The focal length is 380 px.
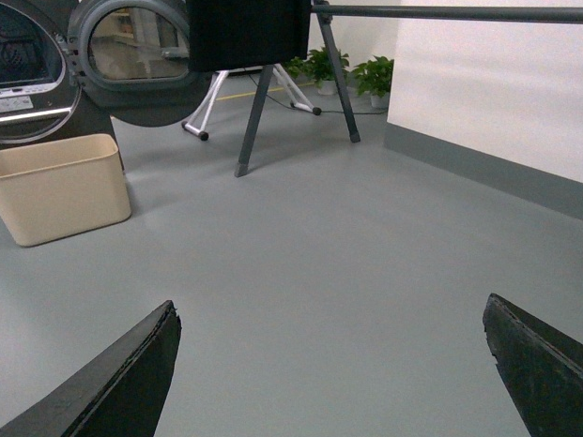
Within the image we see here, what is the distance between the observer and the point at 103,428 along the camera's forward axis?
67 mm

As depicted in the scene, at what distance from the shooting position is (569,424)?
0.072m

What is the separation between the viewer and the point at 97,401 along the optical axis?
2.57 inches

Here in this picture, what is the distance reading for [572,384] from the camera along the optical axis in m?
0.071

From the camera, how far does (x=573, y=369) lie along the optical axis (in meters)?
0.071

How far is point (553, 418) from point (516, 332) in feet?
0.058

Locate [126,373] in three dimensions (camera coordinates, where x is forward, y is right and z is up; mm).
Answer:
(73, -33, -31)

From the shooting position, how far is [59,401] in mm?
65

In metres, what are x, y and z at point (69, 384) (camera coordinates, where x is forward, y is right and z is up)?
(0.069, -0.042, -0.031)

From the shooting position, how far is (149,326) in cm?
8.6

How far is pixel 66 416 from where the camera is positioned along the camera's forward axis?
0.062 m

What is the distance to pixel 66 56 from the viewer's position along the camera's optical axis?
3.805 feet

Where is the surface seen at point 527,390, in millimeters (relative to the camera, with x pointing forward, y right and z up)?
(83, 53, -39)
